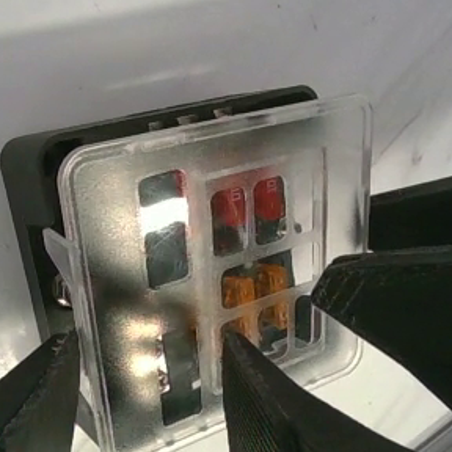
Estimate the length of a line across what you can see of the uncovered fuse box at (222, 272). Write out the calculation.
Physical size ≈ 9.3 cm
Opposite edges: (36, 309), (362, 245)
Size in pixels = √((362 − 36)² + (309 − 245)²) = 332 px
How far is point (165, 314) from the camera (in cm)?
15.3
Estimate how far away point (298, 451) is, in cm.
7.8
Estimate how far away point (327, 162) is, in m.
0.162
